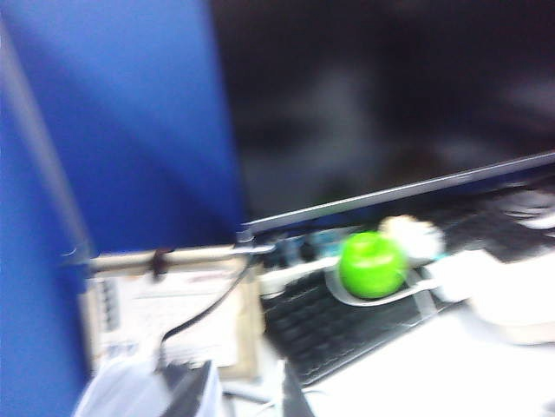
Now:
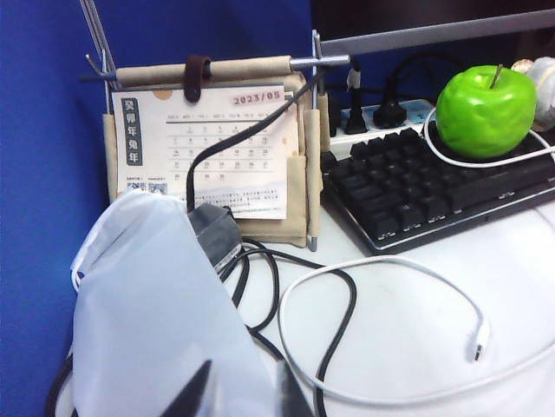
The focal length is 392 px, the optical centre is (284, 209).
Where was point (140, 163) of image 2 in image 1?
[116, 330]
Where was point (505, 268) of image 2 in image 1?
[393, 388]
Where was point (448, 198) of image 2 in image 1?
[352, 335]
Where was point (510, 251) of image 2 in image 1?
[397, 372]
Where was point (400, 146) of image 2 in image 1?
[318, 284]
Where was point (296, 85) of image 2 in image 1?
[236, 266]
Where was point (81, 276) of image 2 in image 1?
out of view
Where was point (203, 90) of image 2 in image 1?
[166, 273]
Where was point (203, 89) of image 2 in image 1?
[166, 272]
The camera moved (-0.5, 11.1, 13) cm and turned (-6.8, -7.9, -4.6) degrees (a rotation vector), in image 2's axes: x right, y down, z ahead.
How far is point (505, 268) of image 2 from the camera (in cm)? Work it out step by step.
In image 1: (393, 388)
Lens distortion: small
Corrected for the turn = (393, 388) rotated by (6.8, 7.9, 4.6) degrees = (434, 351)
Parallax in y = 351 - 268 = 83 px
Pixels from centre = 351 - 209 = 142 px
Depth = (focal length · move down - pixels from centre · move ahead) / parallax = (392 · 11.1 - 142 · 13) / 83 = (4351.2 - 1846) / 83 = 2505.2 / 83 = 30.2 cm
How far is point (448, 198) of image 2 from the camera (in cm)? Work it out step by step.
In image 1: (352, 335)
Lens distortion: small
Corrected for the turn = (352, 335) rotated by (6.8, 7.9, 4.6) degrees = (398, 296)
Parallax in y = 296 - 198 = 98 px
Pixels from centre = 296 - 209 = 87 px
Depth = (focal length · move down - pixels from centre · move ahead) / parallax = (392 · 11.1 - 87 · 13) / 98 = (4351.2 - 1131) / 98 = 3220.2 / 98 = 32.9 cm
